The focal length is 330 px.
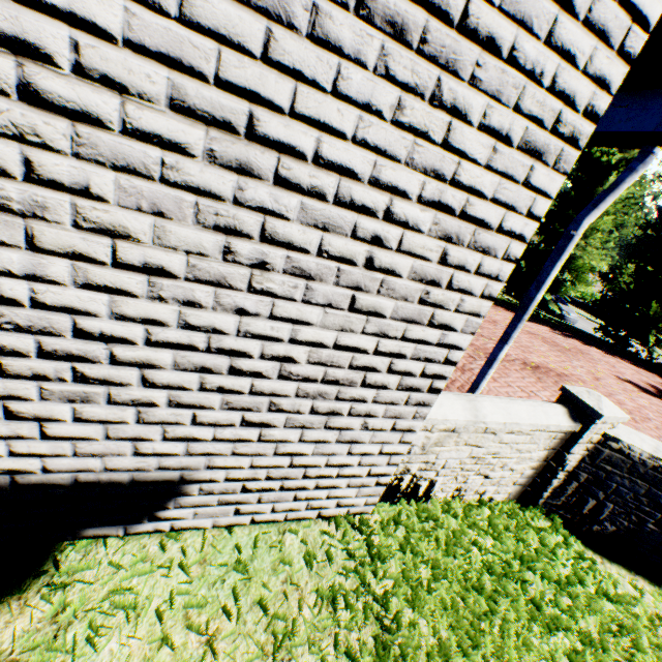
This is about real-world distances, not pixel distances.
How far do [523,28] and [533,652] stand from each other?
12.6 ft

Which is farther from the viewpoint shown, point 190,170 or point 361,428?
point 361,428

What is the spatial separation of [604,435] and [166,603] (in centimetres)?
397

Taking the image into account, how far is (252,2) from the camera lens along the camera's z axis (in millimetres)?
1024

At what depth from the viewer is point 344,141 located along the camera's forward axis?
1.29m

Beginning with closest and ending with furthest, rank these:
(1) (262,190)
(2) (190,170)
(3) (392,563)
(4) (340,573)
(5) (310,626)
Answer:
(2) (190,170) → (1) (262,190) → (5) (310,626) → (4) (340,573) → (3) (392,563)

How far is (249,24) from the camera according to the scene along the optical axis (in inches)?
41.2

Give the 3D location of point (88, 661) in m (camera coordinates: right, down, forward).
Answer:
(-1.20, 1.64, 1.64)

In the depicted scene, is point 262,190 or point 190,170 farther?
point 262,190

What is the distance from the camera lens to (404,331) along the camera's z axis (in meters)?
1.87

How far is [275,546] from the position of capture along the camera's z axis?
2379mm

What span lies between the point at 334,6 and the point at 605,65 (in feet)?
4.06

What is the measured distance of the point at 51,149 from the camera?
1062 mm

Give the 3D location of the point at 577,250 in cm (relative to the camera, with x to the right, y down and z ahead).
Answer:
(1300, -422, 1744)

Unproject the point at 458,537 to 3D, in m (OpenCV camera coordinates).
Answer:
(1.14, 1.84, 2.96)

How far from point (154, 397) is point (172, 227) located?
85 centimetres

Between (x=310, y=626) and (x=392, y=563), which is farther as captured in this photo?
(x=392, y=563)

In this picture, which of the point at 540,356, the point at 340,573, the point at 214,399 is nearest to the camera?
the point at 214,399

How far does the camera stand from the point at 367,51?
3.84ft

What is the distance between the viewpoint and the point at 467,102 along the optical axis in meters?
1.35

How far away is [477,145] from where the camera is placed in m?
1.45

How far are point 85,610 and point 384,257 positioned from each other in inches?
95.6

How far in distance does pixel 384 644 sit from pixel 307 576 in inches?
23.9
